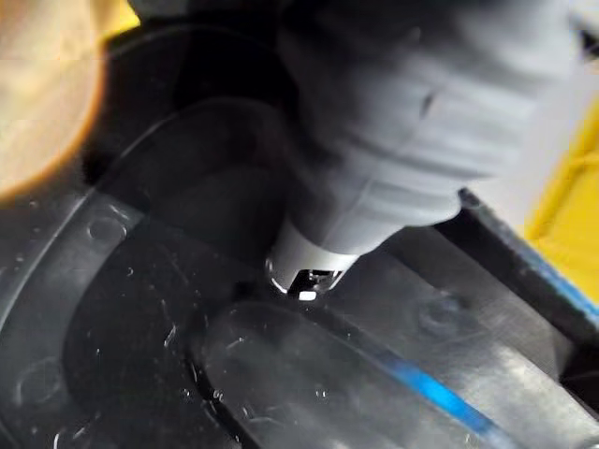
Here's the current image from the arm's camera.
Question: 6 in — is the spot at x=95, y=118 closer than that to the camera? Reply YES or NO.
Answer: YES

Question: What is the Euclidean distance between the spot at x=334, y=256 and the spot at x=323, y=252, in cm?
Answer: approximately 0.3 cm

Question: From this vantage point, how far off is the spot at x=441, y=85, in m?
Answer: approximately 0.043 m

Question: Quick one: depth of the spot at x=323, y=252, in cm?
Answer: approximately 7.5 cm

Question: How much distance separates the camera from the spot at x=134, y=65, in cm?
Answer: approximately 8.9 cm

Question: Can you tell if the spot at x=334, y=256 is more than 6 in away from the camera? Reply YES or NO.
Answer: NO

